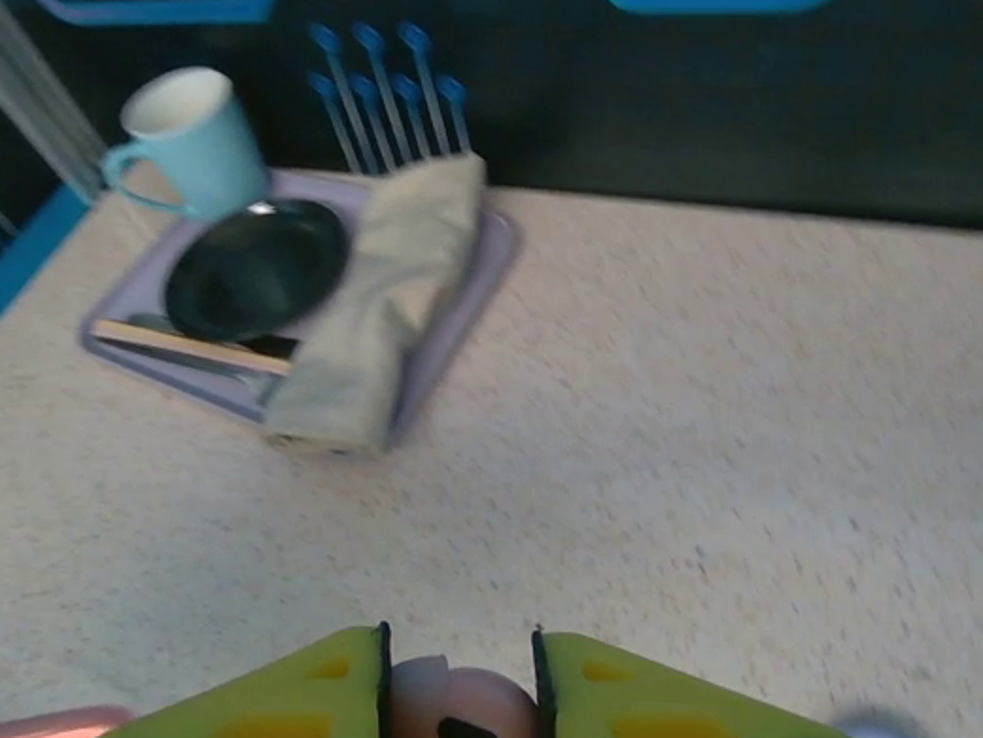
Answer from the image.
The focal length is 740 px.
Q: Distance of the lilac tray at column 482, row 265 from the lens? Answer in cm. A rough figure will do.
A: Roughly 53 cm.
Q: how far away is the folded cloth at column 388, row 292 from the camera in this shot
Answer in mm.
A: Roughly 474 mm.
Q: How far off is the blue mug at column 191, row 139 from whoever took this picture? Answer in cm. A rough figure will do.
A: Roughly 55 cm.
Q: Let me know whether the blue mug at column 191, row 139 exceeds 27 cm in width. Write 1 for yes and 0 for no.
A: 0
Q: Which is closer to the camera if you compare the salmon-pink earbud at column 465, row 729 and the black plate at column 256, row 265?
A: The salmon-pink earbud.
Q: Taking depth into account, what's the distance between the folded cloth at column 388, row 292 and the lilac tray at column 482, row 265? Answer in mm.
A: Roughly 89 mm.
